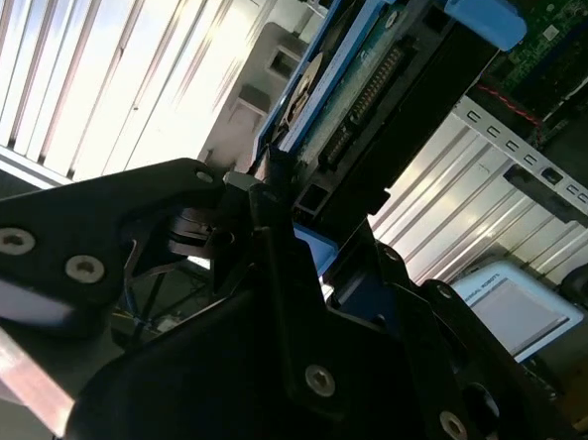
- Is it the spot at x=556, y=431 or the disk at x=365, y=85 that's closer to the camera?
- The spot at x=556, y=431 is closer to the camera.
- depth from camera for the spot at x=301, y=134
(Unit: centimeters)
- Approximately 15.4 centimeters.
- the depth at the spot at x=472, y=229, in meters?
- Roughly 0.574 meters.
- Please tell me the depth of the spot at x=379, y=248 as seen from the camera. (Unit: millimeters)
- I'd estimate 132 millimeters.
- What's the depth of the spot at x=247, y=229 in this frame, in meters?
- Approximately 0.117 meters.
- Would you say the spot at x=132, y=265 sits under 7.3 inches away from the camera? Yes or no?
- yes
